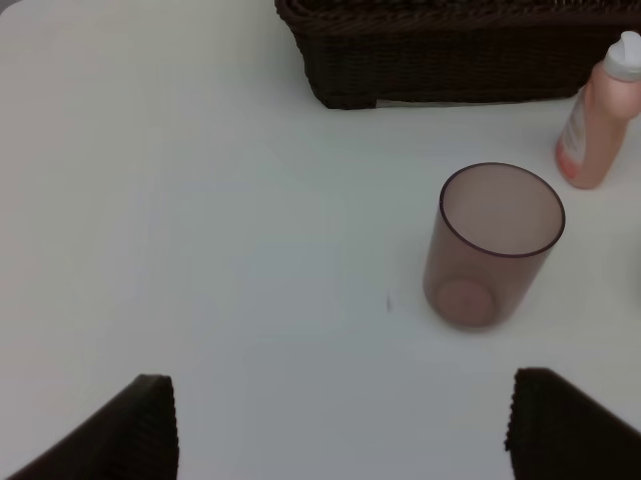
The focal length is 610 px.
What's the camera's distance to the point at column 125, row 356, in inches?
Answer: 15.4 inches
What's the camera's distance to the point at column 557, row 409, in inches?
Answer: 4.0 inches
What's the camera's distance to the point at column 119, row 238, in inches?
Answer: 17.5 inches
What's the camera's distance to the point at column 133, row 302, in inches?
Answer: 16.3 inches
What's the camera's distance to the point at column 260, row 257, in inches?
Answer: 17.2 inches
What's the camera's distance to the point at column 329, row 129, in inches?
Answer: 20.3 inches
